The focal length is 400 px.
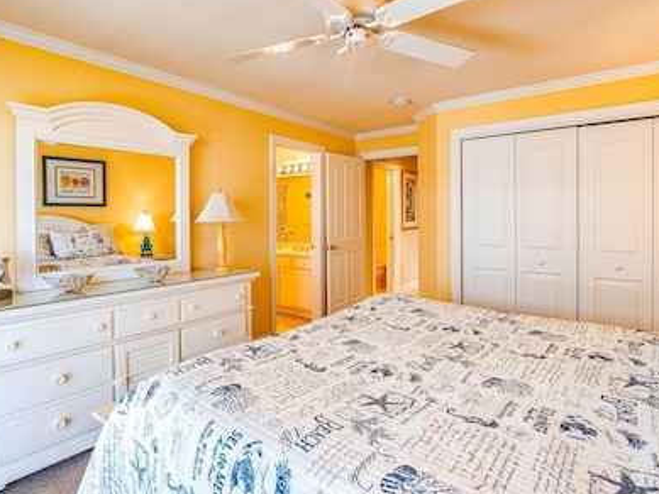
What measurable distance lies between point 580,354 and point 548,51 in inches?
81.4

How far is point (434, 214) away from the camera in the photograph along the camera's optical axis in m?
4.00

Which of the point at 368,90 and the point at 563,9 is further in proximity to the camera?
the point at 368,90

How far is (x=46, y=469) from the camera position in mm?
1929

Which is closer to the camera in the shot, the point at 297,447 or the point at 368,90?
the point at 297,447

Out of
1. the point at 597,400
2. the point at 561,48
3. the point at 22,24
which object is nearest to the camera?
the point at 597,400

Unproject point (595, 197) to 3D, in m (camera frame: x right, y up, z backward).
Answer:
(2.07, 0.38, -3.31)

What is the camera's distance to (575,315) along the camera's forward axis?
11.2ft

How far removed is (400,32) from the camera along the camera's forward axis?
1863mm

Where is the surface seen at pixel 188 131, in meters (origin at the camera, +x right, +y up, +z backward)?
(-1.13, 0.91, -3.12)

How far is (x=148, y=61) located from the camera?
8.80 feet

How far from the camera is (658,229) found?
3111 millimetres

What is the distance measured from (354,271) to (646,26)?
329 centimetres

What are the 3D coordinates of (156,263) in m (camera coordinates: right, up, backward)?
(-1.27, -0.12, -2.81)

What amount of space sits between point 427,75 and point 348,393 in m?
2.61

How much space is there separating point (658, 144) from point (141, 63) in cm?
374

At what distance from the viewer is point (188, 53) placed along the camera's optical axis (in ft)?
8.46

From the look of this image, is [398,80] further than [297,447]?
Yes

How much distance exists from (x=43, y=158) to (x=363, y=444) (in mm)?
2405

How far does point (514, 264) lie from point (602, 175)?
0.94 metres

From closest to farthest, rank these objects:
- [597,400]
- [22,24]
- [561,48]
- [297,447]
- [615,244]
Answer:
[297,447] < [597,400] < [22,24] < [561,48] < [615,244]

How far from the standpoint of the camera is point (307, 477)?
2.91 ft

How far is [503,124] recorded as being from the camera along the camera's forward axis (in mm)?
3594
